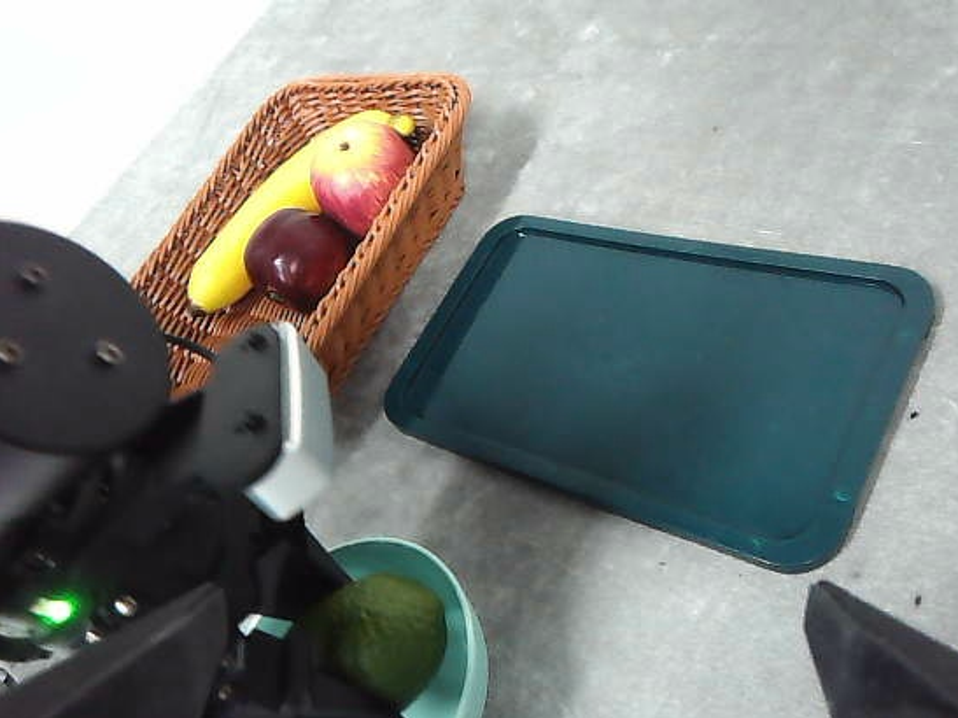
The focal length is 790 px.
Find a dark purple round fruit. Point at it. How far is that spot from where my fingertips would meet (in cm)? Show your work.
Where the fingertips would meet: at (521, 607), depth ≈ 12.3 cm
Dark purple round fruit: at (296, 254), depth ≈ 49.3 cm
Ahead = object depth − fingertip depth = 49.3 − 12.3 = 37.0 cm
Right of the fingertips ≈ -13.7 cm
Down from the fingertips ≈ -13.1 cm
Total distance = √(ahead² + right² + down²) = √(37.0² + (-13.7)² + (-13.1)²) = 41.6 cm
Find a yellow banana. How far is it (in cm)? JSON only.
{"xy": [218, 275], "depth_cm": 53.3}
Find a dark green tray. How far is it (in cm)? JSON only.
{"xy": [704, 389], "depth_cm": 39.4}
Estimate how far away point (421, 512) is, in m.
0.43
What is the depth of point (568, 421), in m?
0.42
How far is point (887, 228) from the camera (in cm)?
40.4
